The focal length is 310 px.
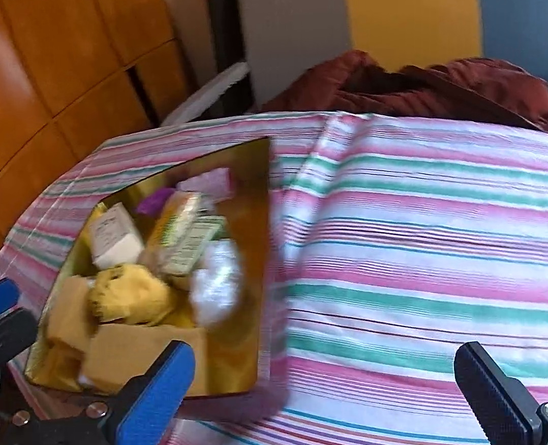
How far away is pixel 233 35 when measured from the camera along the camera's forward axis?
3.447ft

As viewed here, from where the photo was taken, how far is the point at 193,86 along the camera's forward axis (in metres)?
1.458

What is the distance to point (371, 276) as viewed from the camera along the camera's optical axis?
0.783ft

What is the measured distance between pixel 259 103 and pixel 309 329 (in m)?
1.011

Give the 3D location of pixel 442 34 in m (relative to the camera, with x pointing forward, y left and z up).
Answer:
(0.665, -0.437, 0.544)

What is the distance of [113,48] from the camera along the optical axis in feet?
3.312

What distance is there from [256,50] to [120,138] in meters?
0.535

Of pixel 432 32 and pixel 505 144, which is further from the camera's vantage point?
pixel 432 32

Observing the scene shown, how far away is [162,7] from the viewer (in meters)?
1.174

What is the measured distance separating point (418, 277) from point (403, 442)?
0.420 ft

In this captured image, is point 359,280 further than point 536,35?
No

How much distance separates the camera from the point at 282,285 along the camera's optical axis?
9.95 inches

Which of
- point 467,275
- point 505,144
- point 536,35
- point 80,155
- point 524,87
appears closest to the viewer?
point 467,275

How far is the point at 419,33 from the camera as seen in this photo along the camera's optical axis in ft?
2.287

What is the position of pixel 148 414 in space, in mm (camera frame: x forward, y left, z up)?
(74, 39, -54)

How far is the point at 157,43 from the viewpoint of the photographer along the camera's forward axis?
1.204 meters

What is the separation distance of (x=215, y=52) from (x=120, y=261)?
108.6cm

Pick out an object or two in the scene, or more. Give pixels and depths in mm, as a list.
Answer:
- striped pink-and-green tablecloth [427, 251]: 240 mm
